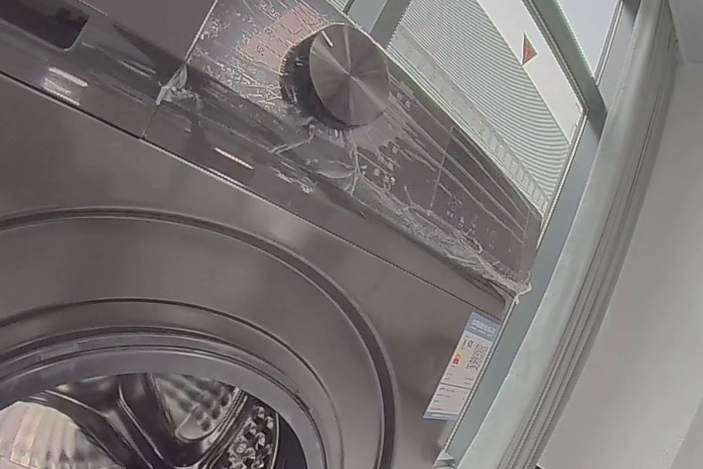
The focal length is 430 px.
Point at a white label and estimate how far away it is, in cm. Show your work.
Location: (474, 348)
Opposite edges: (440, 420), (488, 318)
Span in the image = √((488 − 440)² + (420 − 318)²) = 113 px
Physical span ≈ 11.1 cm
Depth = focal length × physical span / span in the image = 430 × 11.1 / 113 = 42.2 cm
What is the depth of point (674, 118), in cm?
223.1
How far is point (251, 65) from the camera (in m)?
0.195
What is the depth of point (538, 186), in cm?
190.7
